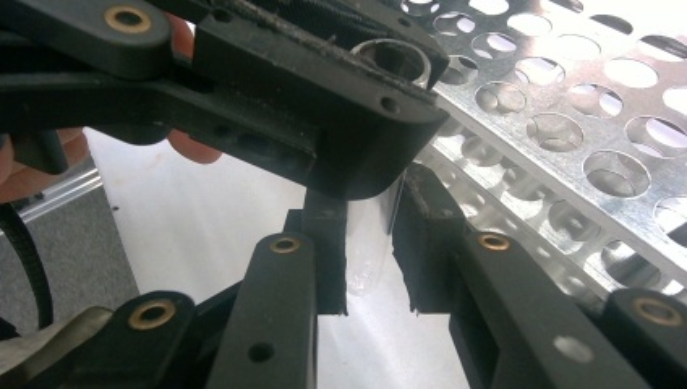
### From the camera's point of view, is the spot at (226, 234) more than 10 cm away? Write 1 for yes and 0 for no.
1

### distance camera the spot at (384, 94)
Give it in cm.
6.8

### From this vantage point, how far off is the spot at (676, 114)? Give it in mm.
121

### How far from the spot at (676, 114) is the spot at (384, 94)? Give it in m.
0.120

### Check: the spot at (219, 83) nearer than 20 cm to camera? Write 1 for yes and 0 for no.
1

